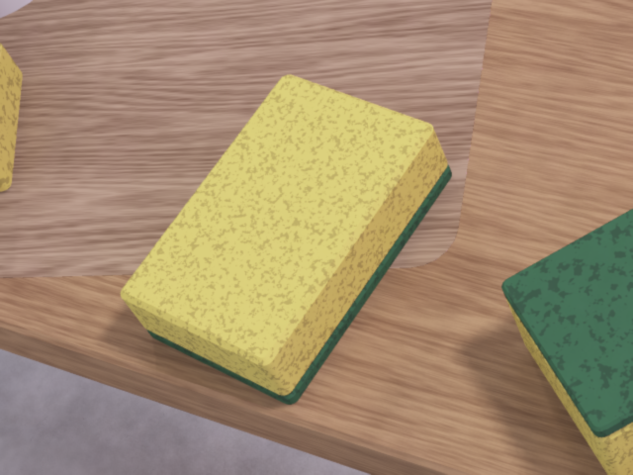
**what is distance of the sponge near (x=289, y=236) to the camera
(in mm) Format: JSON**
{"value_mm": 573}

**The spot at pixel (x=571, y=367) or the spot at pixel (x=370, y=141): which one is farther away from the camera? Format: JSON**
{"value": "spot at pixel (x=370, y=141)"}

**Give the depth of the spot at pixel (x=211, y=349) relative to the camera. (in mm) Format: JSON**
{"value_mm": 569}

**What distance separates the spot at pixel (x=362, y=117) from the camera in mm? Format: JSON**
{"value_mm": 594}

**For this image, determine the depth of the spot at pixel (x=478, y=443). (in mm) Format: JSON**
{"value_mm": 539}

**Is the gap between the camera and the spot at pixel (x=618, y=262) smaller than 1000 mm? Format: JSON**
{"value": true}

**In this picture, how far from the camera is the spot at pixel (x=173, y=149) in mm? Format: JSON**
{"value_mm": 658}

